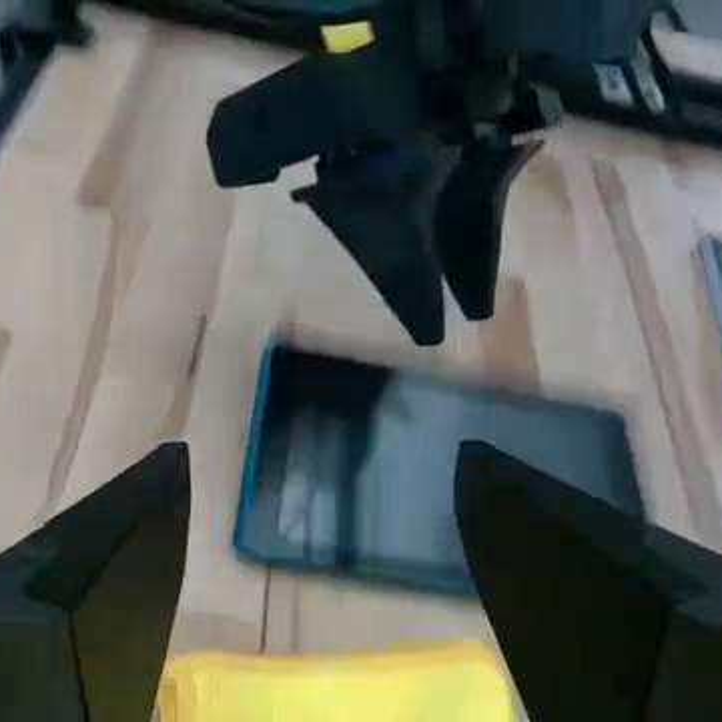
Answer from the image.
Input: Looking at the wrist feed, should the fingers be moved up or down to point at the clenched yellow cloth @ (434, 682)?
Output: down
Input: sideways offset the tablet @ (362, 424) vs gripper
(in millimeters)
Output: right: 34 millimeters
Input: Still short of the clenched yellow cloth after the jaws advance 140 millimeters straight ahead?
Output: no
Input: please estimate depth for the tablet @ (362, 424)
(in millimeters)
Output: 316 millimeters
